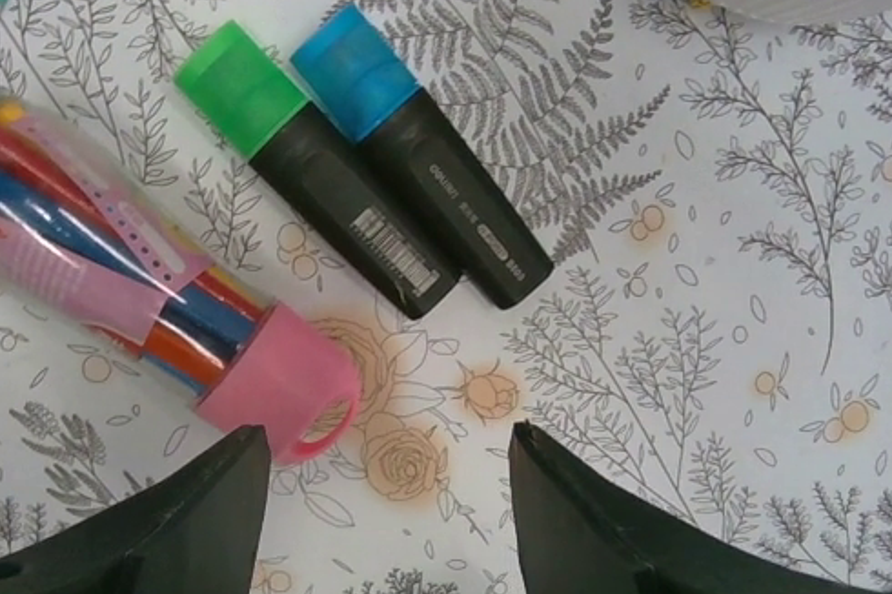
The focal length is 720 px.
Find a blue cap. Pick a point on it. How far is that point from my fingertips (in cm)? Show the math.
Where the fingertips would meet: at (387, 441), depth: about 14.9 cm
Blue cap: at (346, 62), depth: about 21.3 cm
Ahead = object depth - fingertip depth = 21.3 - 14.9 = 6.4 cm
Right of the fingertips: about -1.3 cm
Down from the fingertips: about -10.4 cm
Total distance = sqrt(ahead^2 + right^2 + down^2) = sqrt(6.4^2 + (-1.3)^2 + (-10.4)^2) = 12.3 cm
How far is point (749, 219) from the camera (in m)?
0.255
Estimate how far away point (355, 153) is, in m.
0.221
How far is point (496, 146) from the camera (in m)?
0.238
